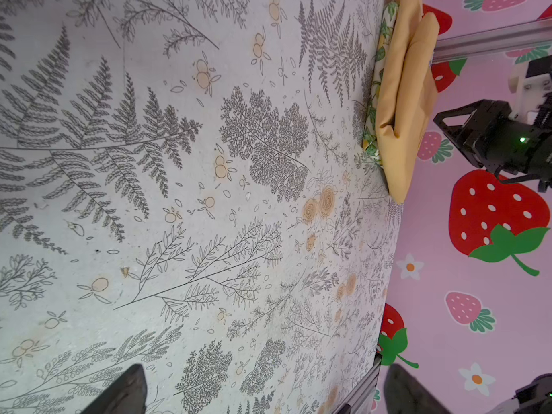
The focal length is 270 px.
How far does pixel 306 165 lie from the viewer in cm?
29.8

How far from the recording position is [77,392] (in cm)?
14.8

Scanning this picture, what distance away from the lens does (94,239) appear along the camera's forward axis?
0.146 metres

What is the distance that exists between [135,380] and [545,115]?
481 mm

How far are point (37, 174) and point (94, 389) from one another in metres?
0.123

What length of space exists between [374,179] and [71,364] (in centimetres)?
43.8

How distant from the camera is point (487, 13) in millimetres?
540

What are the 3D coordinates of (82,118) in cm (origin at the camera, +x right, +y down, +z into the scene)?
(-9.7, -4.1, 13.4)

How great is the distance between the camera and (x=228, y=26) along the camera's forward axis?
193mm

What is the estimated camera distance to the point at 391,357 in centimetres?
69.6

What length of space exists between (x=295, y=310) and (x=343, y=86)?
0.857 feet

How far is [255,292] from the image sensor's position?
0.862ft

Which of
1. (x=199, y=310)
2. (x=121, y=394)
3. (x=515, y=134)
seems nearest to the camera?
(x=121, y=394)

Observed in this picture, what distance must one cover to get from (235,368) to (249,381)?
0.034 meters

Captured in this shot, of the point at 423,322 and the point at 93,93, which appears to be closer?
the point at 93,93

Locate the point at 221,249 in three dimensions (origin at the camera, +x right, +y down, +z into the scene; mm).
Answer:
(-45, 33, 218)

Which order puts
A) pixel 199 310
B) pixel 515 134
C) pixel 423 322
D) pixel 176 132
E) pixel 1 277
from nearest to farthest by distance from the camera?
pixel 1 277 → pixel 176 132 → pixel 199 310 → pixel 515 134 → pixel 423 322

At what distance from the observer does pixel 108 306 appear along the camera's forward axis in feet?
0.511

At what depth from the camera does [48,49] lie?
12.2 cm

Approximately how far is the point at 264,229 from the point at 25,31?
0.637 ft

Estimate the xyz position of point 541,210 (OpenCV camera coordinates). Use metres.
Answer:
(0.517, 0.008, 0.540)

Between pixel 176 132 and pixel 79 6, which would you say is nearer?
pixel 79 6
